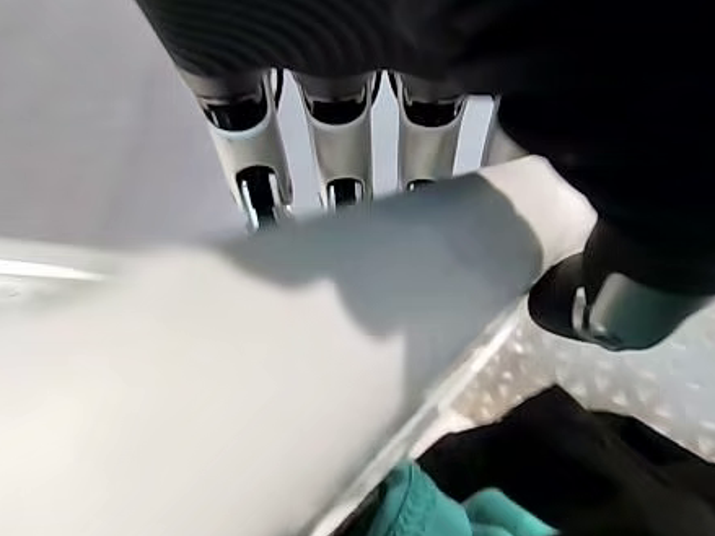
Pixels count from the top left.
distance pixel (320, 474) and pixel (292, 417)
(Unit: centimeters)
Roughly 1.2 centimeters.
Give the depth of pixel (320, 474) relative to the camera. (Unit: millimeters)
Approximately 97 millimeters.
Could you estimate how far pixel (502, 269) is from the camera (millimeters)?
The depth is 125 millimeters.
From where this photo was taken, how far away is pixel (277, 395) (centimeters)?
The depth is 9.7 centimeters.
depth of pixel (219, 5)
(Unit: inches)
Depth: 3.4 inches.
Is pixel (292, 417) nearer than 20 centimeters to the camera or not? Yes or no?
yes
